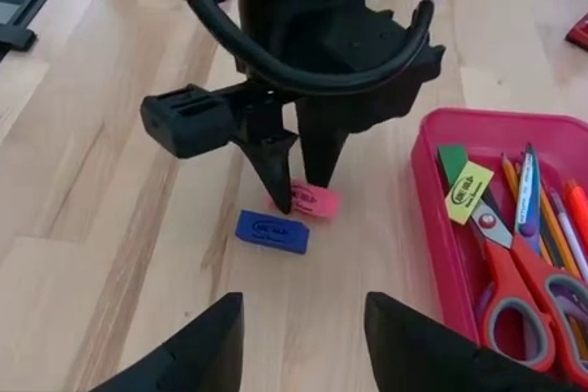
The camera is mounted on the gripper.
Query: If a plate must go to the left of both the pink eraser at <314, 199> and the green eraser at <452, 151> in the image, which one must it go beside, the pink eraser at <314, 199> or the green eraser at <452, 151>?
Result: the pink eraser
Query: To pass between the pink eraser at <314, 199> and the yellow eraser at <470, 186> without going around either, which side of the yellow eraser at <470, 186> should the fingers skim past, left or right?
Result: left
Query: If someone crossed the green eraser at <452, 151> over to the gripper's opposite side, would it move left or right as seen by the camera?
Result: left
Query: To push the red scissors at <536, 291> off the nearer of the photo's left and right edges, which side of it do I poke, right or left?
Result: left
